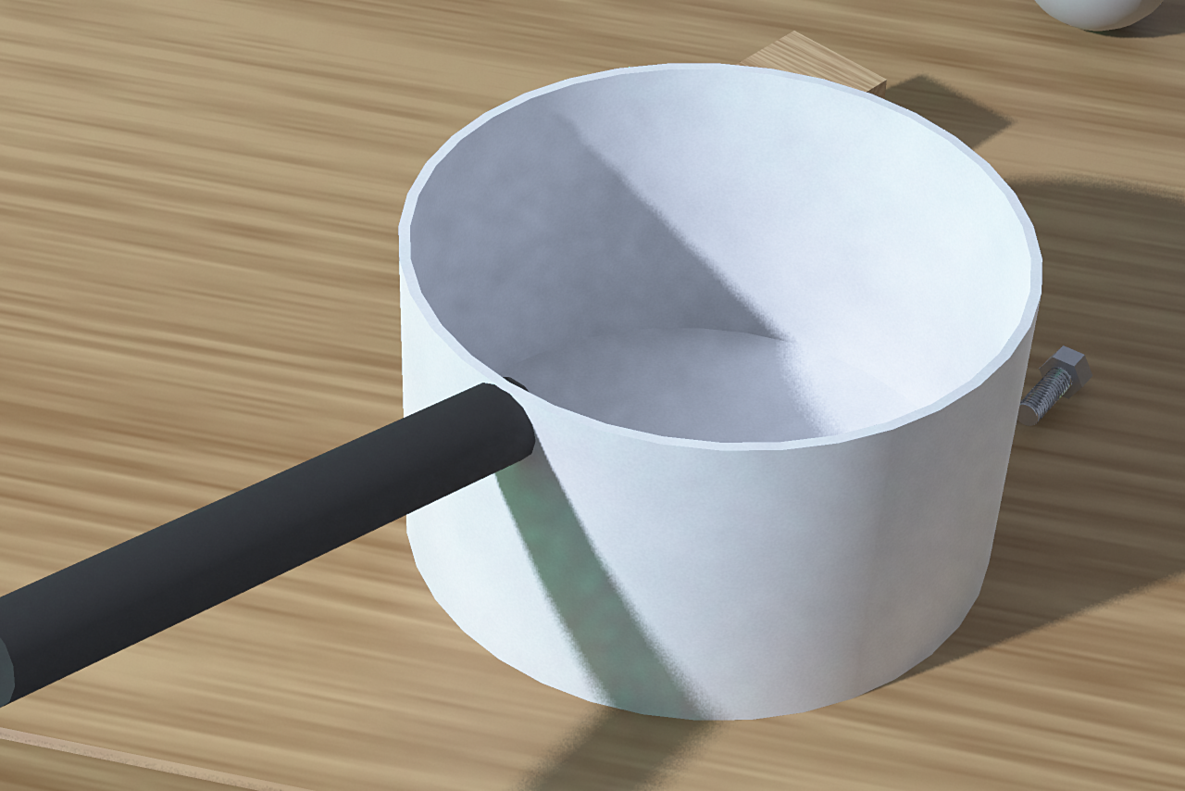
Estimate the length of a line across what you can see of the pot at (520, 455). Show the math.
True size ≈ 16.2 cm
Edge pixels: (516, 669), (527, 93)
Size in pixels = √((527 − 516)² + (669 − 93)²) = 576 px
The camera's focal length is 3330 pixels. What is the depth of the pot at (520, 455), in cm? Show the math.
Distance = focal length × true size ÷ size in pixels = 3330 × 16.2 ÷ 576 = 93.7 cm
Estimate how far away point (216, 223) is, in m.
1.033
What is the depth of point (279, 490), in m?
0.772
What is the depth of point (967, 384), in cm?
83.5
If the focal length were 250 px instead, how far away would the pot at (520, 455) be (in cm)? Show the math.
Distance = focal length × true size ÷ size in pixels = 250 × 16.2 ÷ 576 = 7.0 cm
